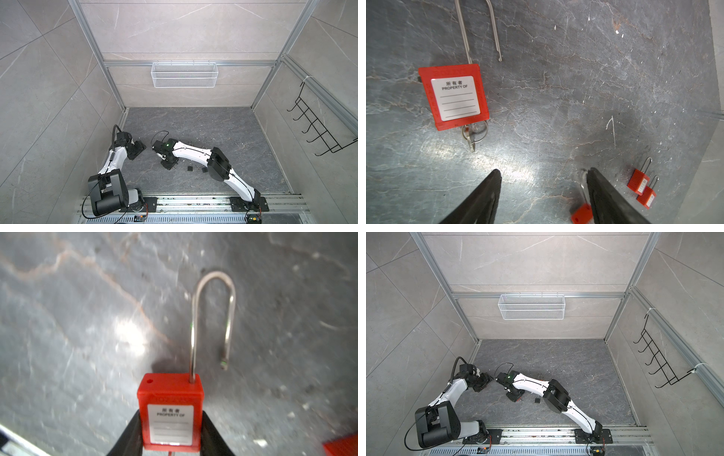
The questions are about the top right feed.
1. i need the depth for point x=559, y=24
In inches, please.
5.8 in
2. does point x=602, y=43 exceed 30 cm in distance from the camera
nope
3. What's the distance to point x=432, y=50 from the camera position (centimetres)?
10.2 cm
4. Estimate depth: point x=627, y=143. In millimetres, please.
265 mm
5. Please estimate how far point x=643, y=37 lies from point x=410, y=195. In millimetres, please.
367 mm
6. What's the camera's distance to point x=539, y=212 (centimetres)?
18.9 cm
